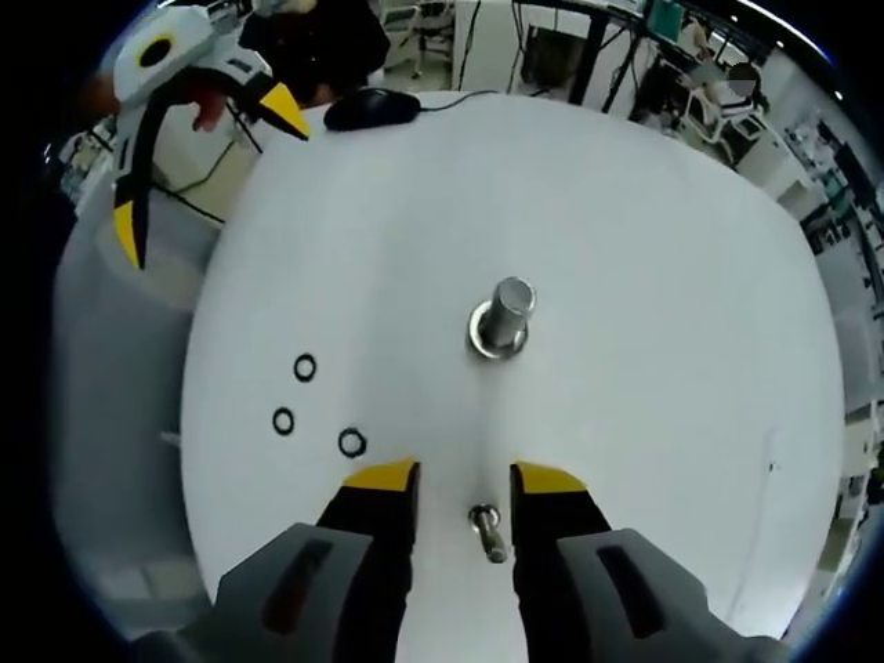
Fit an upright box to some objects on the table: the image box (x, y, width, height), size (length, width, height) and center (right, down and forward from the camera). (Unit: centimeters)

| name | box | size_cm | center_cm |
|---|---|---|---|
| small metal bolt | [479, 278, 57, 71] | [1.8, 1.8, 6.7] | [3.1, -0.4, 15.3] |
| small metal bolt | [468, 504, 39, 60] | [1.7, 1.3, 6.0] | [2.4, 10.1, 12.3] |

